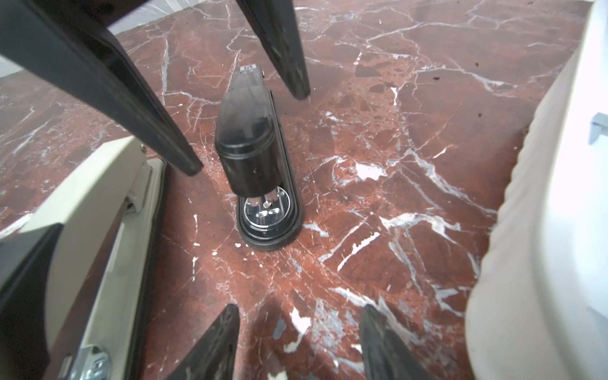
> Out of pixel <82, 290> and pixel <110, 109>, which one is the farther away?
pixel <82, 290>
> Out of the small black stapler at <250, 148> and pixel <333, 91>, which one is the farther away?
pixel <333, 91>
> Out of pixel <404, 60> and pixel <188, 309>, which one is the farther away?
pixel <404, 60>
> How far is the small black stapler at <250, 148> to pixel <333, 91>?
15.8 centimeters
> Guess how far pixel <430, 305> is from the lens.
10.1 centimeters
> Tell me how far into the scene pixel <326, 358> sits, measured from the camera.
9.5 centimeters
